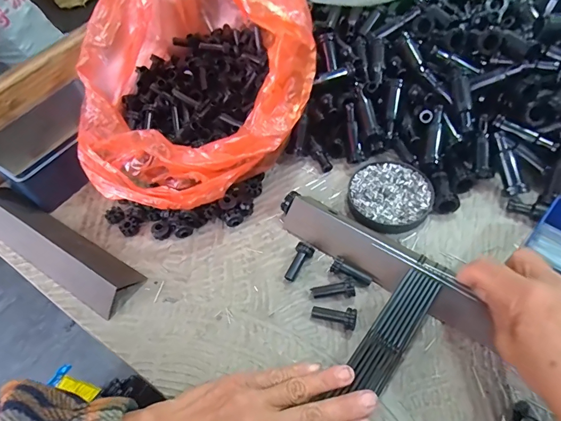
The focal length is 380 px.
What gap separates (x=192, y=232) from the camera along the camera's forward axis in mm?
403

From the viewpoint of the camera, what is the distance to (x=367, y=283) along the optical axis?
0.349 meters

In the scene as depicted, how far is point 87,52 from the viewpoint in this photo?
0.379 m

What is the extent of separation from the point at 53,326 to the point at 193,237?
1.150 meters

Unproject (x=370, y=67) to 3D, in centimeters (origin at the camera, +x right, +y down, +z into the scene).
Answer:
(10.5, -16.8, 45.0)

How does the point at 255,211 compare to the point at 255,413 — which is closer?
the point at 255,413

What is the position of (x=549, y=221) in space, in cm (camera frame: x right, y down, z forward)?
(24.2, 1.0, 34.6)

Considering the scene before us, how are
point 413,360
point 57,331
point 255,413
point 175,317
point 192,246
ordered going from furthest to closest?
point 57,331, point 192,246, point 175,317, point 413,360, point 255,413

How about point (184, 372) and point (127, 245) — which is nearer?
point (184, 372)

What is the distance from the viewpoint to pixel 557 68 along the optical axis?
1.331ft

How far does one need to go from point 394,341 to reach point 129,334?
230mm

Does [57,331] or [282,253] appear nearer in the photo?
[282,253]

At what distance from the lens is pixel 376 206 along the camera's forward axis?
15.56 inches

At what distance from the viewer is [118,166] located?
363mm

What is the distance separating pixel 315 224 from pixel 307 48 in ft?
0.551

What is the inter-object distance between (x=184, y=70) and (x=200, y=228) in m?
0.221

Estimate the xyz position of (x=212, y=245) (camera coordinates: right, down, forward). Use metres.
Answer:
(-0.069, 0.036, 0.394)

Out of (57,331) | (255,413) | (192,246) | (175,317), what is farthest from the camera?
(57,331)

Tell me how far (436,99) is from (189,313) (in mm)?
336

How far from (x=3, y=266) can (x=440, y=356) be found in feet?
5.523

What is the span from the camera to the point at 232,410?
267 mm

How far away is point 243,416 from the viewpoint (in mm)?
262

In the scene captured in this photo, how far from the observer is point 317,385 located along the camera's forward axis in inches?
11.24
